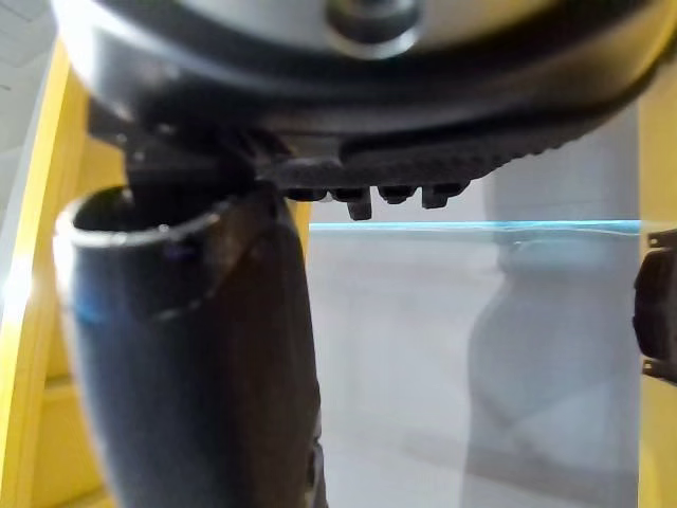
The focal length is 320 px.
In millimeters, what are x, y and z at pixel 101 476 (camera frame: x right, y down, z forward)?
(-84, 74, 108)

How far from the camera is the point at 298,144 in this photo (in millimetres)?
64

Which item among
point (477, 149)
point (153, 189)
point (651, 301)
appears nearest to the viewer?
point (153, 189)

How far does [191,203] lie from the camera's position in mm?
53

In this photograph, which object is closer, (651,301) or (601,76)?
(601,76)

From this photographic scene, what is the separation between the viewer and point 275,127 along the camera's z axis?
0.061 meters

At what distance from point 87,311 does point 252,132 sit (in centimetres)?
4.0

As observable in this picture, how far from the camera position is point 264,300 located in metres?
0.060

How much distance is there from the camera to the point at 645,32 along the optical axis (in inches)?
2.35

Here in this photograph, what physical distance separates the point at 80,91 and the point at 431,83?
9.7 centimetres

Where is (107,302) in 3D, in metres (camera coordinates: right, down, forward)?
(-0.035, 0.006, 0.047)

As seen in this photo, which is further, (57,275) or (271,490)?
(57,275)

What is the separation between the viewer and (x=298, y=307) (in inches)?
2.83

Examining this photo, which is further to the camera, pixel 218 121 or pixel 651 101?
pixel 651 101

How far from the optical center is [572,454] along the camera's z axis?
0.193 meters

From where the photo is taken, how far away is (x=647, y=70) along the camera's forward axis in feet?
0.211

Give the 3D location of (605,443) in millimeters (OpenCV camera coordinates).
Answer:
(150, 107, 185)

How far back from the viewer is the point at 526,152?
7.9cm

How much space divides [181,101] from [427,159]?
0.053 m

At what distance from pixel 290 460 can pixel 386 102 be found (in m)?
0.074

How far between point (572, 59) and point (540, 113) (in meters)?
0.010

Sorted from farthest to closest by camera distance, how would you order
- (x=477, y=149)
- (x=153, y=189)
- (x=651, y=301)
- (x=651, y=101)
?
(x=651, y=101)
(x=651, y=301)
(x=477, y=149)
(x=153, y=189)
